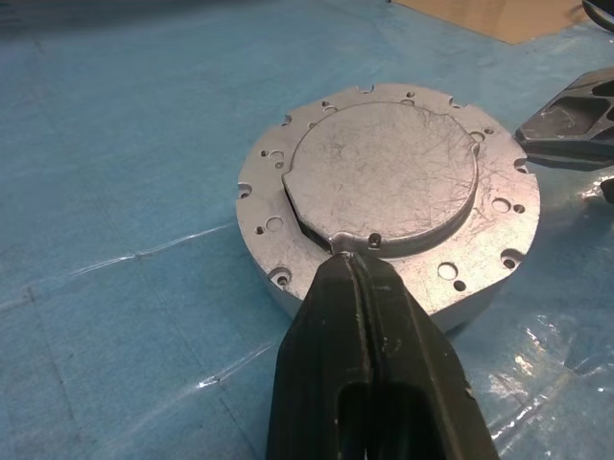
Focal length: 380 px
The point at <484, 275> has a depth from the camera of 10 cm.
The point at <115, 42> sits 31 cm from the camera.
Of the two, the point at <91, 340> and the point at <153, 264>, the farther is the point at <153, 264>.
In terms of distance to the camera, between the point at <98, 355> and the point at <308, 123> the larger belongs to the point at <308, 123>.
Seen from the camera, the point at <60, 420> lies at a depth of 11 cm.
